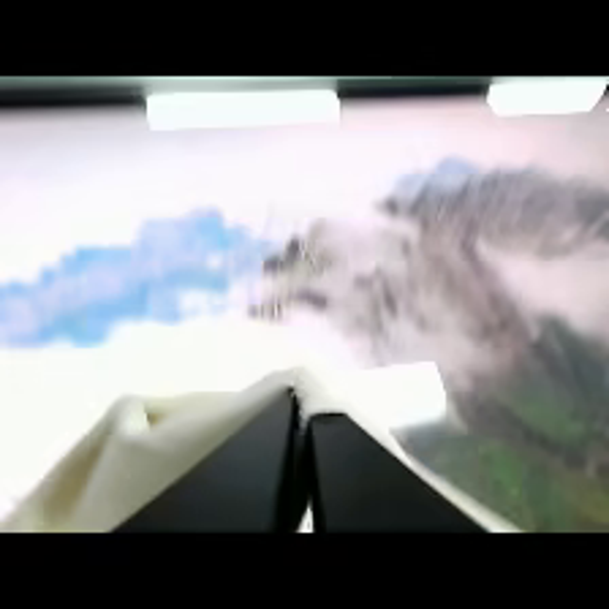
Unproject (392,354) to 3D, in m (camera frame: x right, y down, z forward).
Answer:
(0.113, 0.042, 0.681)

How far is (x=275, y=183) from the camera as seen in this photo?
30.04 inches

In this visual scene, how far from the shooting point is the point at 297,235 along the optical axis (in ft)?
2.404

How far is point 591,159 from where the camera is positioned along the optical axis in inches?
34.43

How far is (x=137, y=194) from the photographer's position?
0.721m

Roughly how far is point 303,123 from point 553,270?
35.2 cm

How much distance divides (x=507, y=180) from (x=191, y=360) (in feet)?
1.547

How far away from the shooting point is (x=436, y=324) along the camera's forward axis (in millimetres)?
703

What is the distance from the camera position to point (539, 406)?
674mm

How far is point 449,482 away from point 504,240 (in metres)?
0.313

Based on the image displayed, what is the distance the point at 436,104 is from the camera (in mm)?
881

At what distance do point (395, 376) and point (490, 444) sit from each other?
0.113 meters

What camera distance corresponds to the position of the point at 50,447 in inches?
22.43

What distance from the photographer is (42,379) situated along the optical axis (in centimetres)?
59.6

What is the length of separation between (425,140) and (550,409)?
1.233 feet

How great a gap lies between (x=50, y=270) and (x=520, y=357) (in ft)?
1.636

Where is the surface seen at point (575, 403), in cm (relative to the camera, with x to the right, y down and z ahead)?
(30.4, 9.3, 68.2)

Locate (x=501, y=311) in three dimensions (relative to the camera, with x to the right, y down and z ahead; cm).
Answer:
(24.2, -0.4, 72.7)
